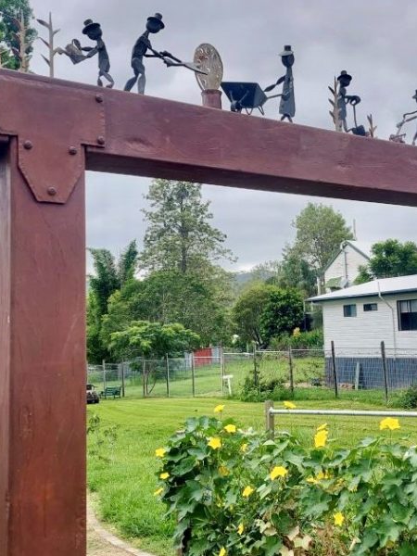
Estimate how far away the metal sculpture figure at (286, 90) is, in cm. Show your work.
Endpoints: (285, 44), (287, 121)
True span ~ 27.8 cm
Span in the image = sqrt((287 - 285)**2 + (121 - 44)**2) = 77 px
Focal length ~ 590 px
Distance from the camera = focal length * true span / span in the image = 590 * 27.8 / 77 = 213.0 cm
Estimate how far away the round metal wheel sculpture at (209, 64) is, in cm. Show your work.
Endpoints: (202, 43), (214, 91)
True span ~ 16.6 cm
Span in the image = sqrt((214 - 202)**2 + (91 - 43)**2) = 49 px
Distance from the camera = focal length * true span / span in the image = 590 * 16.6 / 49 = 199.9 cm
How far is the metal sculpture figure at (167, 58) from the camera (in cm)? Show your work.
Endpoints: (157, 12), (202, 73)
True span ~ 23.8 cm
Span in the image = sqrt((202 - 157)**2 + (73 - 12)**2) = 76 px
Distance from the camera = focal length * true span / span in the image = 590 * 23.8 / 76 = 184.8 cm
